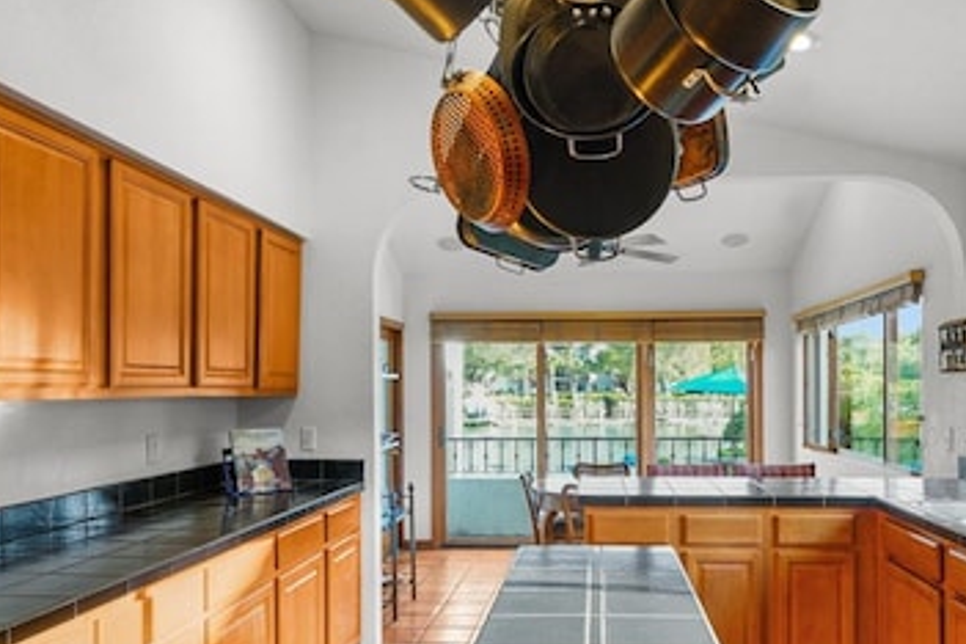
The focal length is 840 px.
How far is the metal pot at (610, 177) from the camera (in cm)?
152.3
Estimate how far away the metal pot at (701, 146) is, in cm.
169.5
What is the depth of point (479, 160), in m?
1.440
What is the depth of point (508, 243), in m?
1.826
